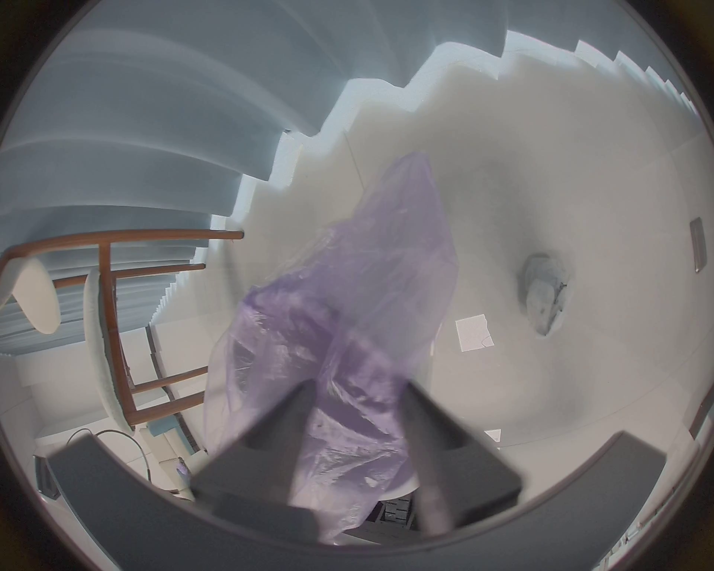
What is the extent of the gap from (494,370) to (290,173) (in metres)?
0.61

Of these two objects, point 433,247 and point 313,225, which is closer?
point 433,247

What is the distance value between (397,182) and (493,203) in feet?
0.55

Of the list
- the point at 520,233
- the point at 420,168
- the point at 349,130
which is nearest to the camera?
the point at 520,233

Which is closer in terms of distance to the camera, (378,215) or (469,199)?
(469,199)

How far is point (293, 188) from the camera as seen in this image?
42.2 cm

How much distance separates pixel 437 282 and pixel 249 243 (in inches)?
20.43

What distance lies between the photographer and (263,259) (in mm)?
498

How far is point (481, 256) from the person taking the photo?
269 mm

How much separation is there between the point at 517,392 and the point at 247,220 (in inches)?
30.70

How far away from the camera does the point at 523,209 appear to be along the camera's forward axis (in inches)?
8.92

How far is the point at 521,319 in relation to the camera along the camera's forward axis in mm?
247

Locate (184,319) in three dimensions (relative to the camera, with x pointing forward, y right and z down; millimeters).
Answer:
(959, -1096, 209)

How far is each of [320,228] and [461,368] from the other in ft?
1.28

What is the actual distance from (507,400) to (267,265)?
62.7 centimetres

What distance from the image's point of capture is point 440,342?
315 mm

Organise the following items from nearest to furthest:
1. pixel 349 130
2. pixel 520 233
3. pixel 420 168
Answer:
pixel 520 233, pixel 420 168, pixel 349 130

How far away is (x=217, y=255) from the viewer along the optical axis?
629 mm

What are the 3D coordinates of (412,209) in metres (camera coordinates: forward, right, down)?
(0.308, 0.097, -0.133)

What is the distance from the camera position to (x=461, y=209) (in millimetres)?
272

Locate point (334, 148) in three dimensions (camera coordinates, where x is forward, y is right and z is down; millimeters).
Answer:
(360, -47, -301)

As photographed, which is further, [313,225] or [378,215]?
[313,225]

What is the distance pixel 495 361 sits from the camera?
0.890 ft
